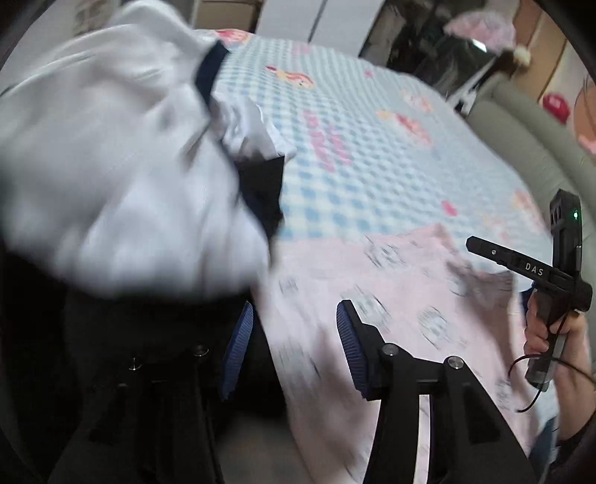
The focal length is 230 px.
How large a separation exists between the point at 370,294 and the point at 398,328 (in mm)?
38

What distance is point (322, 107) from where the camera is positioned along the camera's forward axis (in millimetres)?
361

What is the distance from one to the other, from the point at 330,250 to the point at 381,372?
0.130m

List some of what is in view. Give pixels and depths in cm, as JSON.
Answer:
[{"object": "pale pink printed garment", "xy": [391, 316], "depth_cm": 16.8}]

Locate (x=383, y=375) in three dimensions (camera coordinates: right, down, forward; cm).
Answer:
(3.0, 4.3, 6.3)

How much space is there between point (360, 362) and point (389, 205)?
0.731 feet

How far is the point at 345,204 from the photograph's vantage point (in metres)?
0.228

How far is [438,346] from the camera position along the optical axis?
0.163 metres

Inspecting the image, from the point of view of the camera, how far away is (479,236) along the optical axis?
0.308 m

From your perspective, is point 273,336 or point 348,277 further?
point 348,277

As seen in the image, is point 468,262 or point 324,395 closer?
point 324,395

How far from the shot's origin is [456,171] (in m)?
0.441

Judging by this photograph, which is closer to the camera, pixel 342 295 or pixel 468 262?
pixel 342 295

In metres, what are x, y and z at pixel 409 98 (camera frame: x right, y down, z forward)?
(0.419, -0.532, 0.615)

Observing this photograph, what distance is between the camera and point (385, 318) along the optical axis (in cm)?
16.6

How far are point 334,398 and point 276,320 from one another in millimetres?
66

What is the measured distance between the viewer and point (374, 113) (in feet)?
1.420

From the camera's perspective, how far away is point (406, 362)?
0.064m
